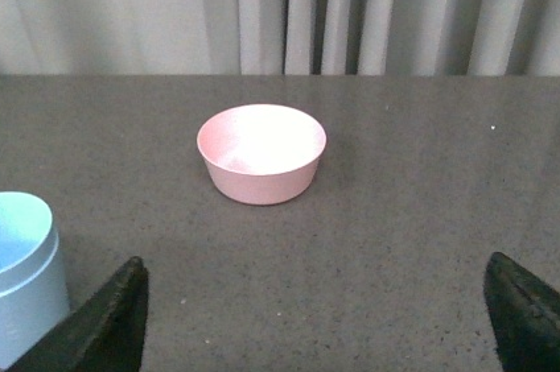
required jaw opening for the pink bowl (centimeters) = 11.2
